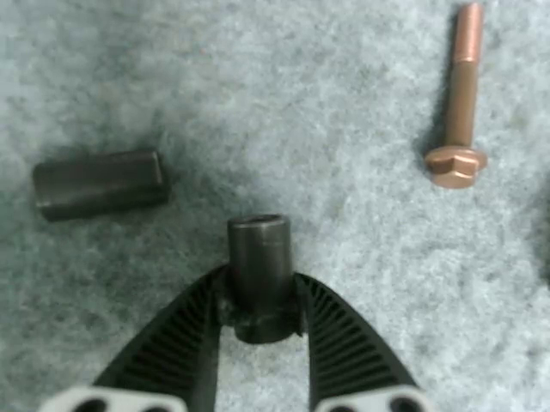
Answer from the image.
### Which is at a greater distance from the camera, the dark sleeve at (259, 249) or the spot at (356, 281)?
A: the dark sleeve at (259, 249)
B: the spot at (356, 281)
B

### Which is at a greater distance from the camera, the spot at (267, 76) or the spot at (518, 58)?
A: the spot at (267, 76)
B: the spot at (518, 58)
B

### Quick check: how far is the spot at (215, 113) from the spot at (292, 230)?
A: 1 in
B: 2 in
B

### Depth reading at the spot at (271, 166)?
A: 5 in
B: 10 in
A

### Along the viewing direction, how far away is the spot at (215, 113)?
A: 9 in
B: 14 in
C: 5 in
D: 23 in
C

